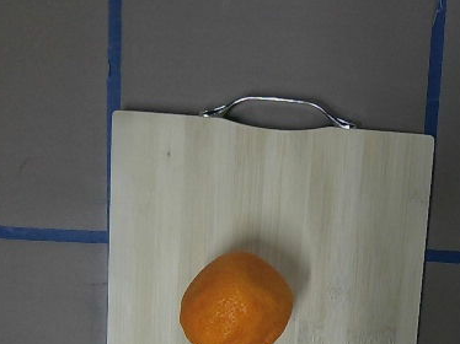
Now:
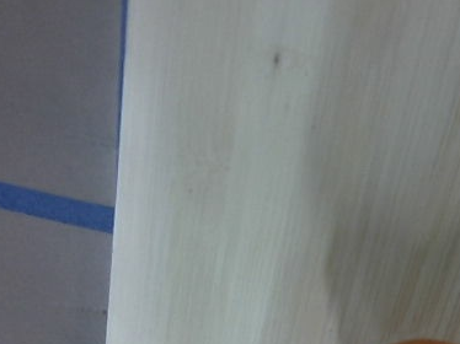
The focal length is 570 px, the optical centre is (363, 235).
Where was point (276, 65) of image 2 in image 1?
[168, 156]
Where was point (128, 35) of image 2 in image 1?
[112, 154]
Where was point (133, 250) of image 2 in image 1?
[119, 241]
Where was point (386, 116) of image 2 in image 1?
[212, 167]
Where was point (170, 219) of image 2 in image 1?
[133, 224]
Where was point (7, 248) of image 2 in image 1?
[59, 256]
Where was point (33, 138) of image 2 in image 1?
[72, 203]
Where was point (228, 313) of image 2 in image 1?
[162, 262]
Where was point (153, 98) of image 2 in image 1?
[123, 176]
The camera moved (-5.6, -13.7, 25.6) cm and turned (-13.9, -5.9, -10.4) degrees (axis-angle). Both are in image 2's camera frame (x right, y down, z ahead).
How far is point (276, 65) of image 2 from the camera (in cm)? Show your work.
In image 1: (168, 156)
Lens distortion: small
Without the rotation = (168, 156) rotated by (13.9, 5.9, 10.4) degrees = (251, -19)
Disparity in y = -19 − 65 = -84 px
Pixels from centre = -19 − 235 = -254 px
Depth = (focal length × move down − pixels from centre × move ahead) ÷ disparity = (570 × (-13.7) − (-254) × 25.6) ÷ (-84) = (-7809 − (-6502.4)) ÷ (-84) = -1306.6 ÷ (-84) = 15.6 cm
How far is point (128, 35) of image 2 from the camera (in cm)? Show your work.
In image 1: (112, 154)
Lens distortion: small
Without the rotation = (112, 154) rotated by (13.9, 5.9, 10.4) degrees = (195, -30)
Disparity in x = 195 − 128 = 67 px
Pixels from centre = 195 − 363 = -168 px
Depth = (focal length × move right − pixels from centre × move ahead) ÷ disparity = (570 × (-5.6) − (-168) × 25.6) ÷ 67 = (-3192 − (-4300.8)) ÷ 67 = 1108.8 ÷ 67 = 16.5 cm
